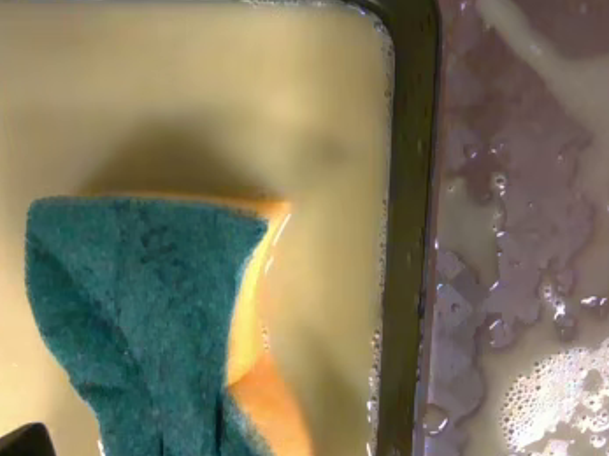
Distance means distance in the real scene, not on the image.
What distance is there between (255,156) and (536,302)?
10.3cm

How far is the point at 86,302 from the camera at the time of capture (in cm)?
15.8

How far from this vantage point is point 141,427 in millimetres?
159

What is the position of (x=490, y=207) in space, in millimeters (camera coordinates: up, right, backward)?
(7, 60, -181)

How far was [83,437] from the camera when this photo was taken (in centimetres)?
19.5

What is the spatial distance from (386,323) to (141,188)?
9.0cm

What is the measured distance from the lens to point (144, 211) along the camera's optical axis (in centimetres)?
15.2

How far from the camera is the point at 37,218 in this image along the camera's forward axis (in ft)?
0.52

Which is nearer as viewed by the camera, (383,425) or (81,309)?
(81,309)

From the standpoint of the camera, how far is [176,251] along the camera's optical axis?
151 mm

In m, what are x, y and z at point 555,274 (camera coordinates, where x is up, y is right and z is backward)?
(-0.015, 0.083, -0.182)

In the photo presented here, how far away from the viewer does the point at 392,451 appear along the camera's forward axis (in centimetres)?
18.1

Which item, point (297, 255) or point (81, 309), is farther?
point (297, 255)

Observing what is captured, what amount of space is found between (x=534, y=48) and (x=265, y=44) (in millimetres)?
84

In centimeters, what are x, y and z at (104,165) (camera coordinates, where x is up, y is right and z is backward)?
(2.0, -6.3, -18.6)

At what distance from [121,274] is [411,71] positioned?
3.97 inches

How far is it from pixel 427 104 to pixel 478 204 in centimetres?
3.9

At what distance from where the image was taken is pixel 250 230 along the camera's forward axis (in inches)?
5.89

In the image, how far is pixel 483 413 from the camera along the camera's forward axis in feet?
0.61

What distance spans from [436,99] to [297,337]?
8.8 centimetres
